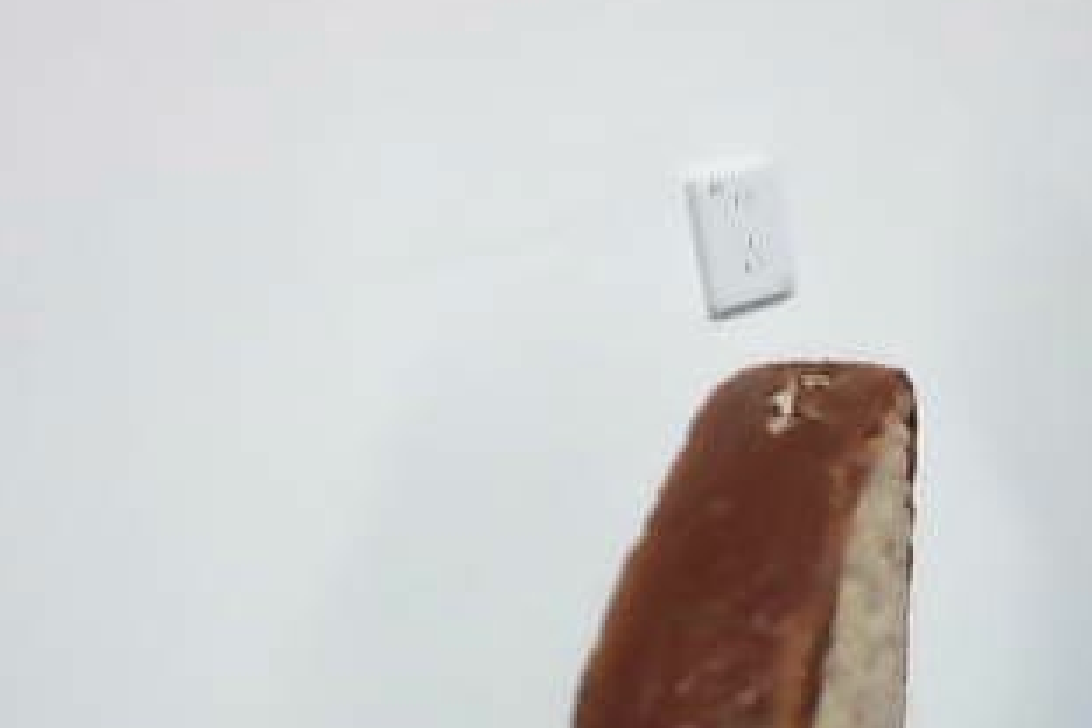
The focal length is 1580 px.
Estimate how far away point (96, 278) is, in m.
0.73
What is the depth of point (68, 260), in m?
0.72
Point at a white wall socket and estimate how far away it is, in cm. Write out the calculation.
Position in the image: (740, 236)
Endpoints: (726, 159), (754, 310)
Size in the image = sqrt((754 - 726)^2 + (310 - 159)^2) = 154 px
True size ≈ 10.0 cm
Depth = focal length * true size / size in the image = 1580 * 10.0 / 154 = 102.6 cm
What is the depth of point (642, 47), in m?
0.97
